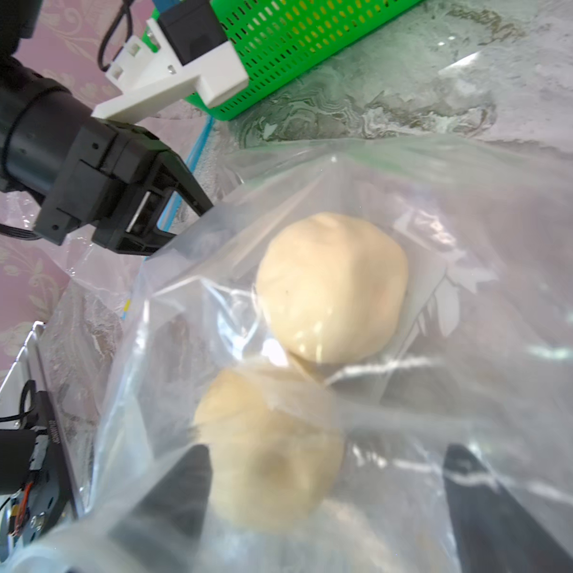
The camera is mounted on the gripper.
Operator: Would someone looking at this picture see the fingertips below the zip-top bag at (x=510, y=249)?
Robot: Yes
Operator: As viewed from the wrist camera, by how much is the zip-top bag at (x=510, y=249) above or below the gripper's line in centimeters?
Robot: Up by 3.0 cm
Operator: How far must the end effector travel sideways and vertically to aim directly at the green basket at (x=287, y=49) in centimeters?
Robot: Left by 3.7 cm / up by 13.4 cm
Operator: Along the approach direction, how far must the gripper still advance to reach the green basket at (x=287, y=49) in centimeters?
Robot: 28.8 cm
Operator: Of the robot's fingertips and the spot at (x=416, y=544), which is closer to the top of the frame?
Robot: The robot's fingertips
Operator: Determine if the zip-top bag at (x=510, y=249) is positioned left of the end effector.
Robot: No
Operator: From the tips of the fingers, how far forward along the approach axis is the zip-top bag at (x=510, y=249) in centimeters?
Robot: 8.8 cm
